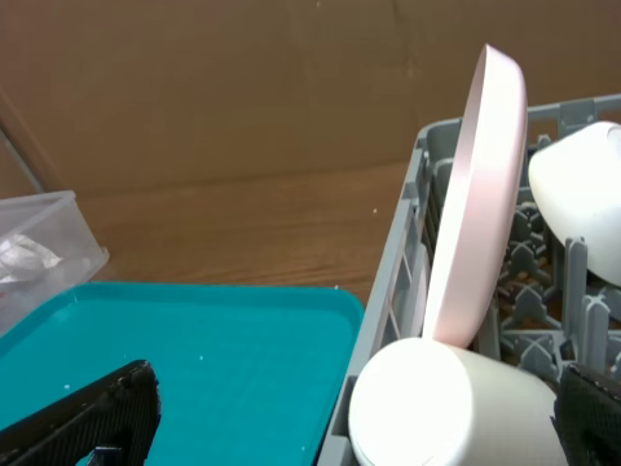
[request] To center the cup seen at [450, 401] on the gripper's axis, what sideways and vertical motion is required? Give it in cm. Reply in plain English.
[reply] To center the cup seen at [450, 401] on the tool axis, the gripper moves 3.4cm right and 4.8cm down.
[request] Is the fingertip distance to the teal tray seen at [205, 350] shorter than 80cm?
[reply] yes
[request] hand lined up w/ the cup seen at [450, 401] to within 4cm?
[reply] no
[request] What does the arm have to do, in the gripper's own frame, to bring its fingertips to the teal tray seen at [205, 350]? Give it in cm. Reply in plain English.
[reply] Move the gripper 13.8cm left, 18.5cm down and 22.8cm forward.
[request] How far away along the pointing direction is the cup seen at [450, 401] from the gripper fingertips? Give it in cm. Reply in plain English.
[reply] Estimated 4.0cm.
